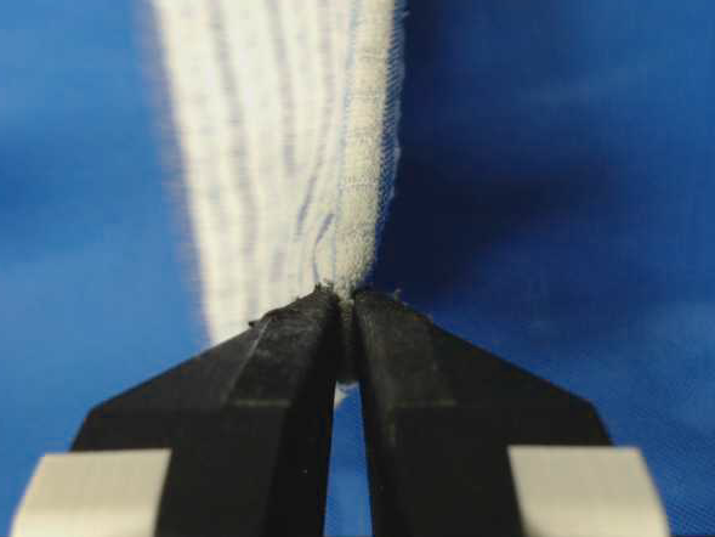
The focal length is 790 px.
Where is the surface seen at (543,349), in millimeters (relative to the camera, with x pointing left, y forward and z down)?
(-58, 247, 25)

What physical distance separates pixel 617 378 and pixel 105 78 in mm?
213

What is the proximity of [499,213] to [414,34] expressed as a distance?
68 mm

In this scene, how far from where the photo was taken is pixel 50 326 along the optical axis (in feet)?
0.967

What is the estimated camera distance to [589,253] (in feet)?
0.811

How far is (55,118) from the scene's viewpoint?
30.7 centimetres

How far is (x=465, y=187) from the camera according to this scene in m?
0.261

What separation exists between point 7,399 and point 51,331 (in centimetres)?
3.1

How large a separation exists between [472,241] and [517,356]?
4.0 centimetres

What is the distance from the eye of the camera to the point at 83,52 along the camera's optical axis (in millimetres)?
306

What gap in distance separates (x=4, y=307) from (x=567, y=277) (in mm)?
210

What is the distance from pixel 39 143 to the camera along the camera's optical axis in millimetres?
308

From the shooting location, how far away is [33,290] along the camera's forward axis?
0.300m

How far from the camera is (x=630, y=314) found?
0.240 meters

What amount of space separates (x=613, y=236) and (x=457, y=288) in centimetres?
5.1

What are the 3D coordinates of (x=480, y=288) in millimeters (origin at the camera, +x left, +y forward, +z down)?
(-40, 255, 6)

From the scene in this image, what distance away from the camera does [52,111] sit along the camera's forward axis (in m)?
0.308

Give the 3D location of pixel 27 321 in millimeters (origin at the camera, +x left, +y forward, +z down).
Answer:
(126, 299, 20)
